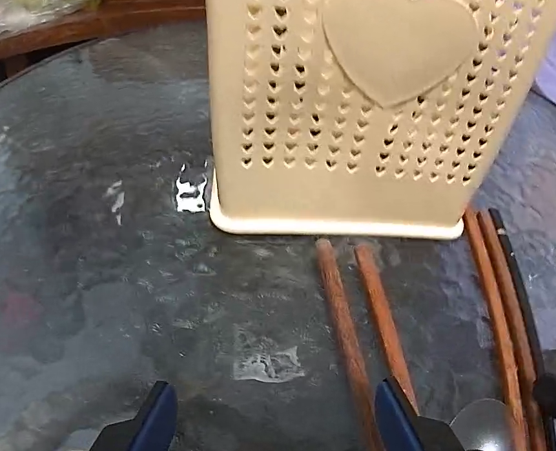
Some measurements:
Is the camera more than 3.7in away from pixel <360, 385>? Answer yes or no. Yes
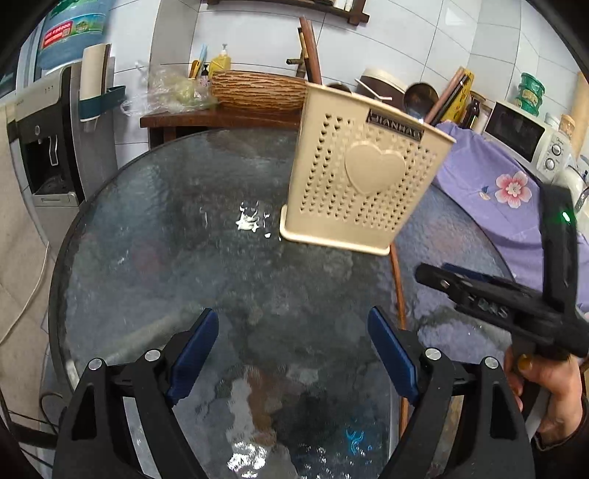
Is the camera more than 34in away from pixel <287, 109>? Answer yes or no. No
